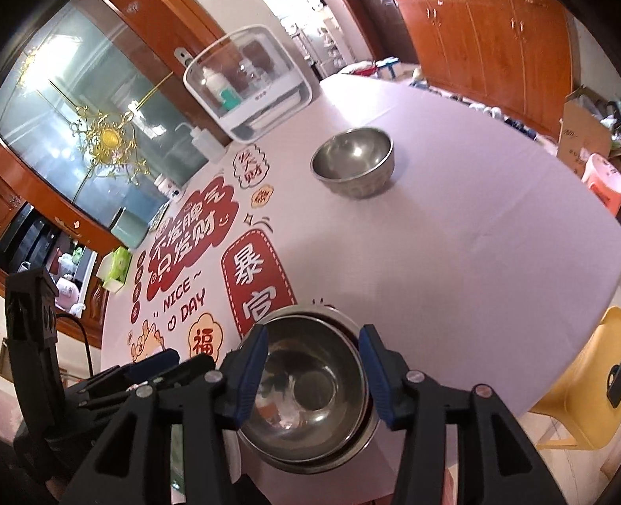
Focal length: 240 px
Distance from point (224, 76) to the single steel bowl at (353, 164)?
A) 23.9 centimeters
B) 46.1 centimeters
B
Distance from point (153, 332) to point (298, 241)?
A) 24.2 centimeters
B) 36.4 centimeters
B
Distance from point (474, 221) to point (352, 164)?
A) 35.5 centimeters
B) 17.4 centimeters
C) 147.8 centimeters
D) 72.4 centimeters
B
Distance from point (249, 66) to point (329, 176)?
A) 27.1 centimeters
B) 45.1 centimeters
B
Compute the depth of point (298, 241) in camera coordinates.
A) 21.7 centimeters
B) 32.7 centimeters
B
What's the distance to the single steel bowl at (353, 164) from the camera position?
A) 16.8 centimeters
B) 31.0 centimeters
B
